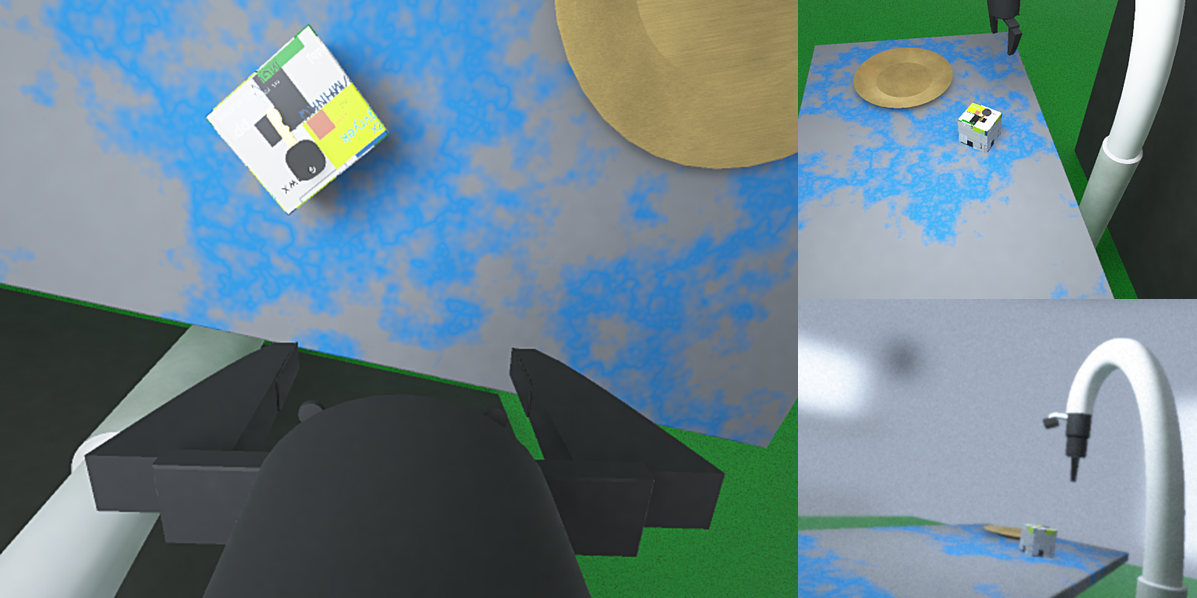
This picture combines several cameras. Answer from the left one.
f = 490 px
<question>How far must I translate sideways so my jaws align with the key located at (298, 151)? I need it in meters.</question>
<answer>My estimate is 0.059 meters to the left.</answer>
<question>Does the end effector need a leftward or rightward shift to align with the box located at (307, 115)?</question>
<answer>Confirmed: left.</answer>
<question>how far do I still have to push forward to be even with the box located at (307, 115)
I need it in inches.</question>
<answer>Close to 5.1 inches.</answer>
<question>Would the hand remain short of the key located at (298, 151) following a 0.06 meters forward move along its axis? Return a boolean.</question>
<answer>True</answer>
